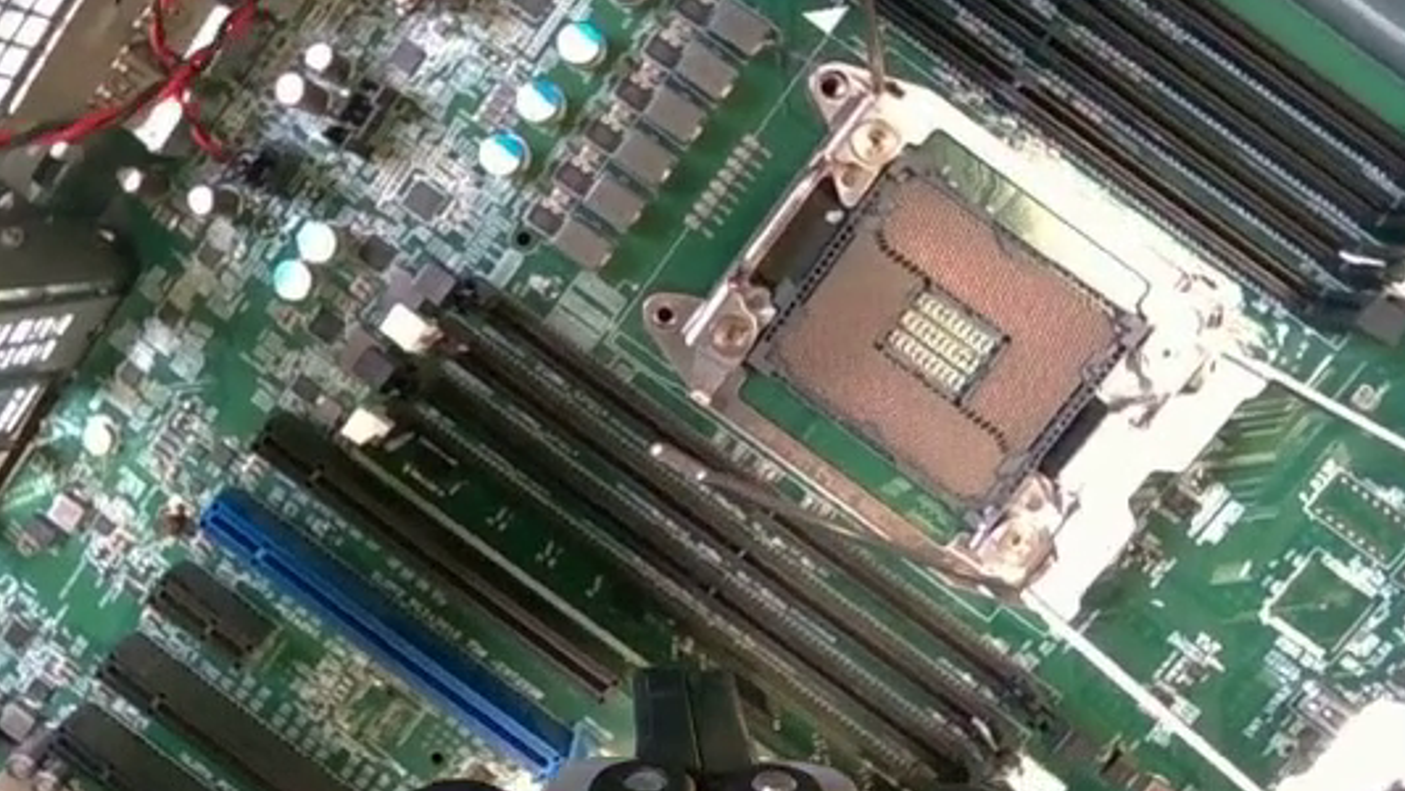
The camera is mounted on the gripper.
i wonder if the square metal processor socket at (931, 333) is wider than 1.8 in Answer: Yes.
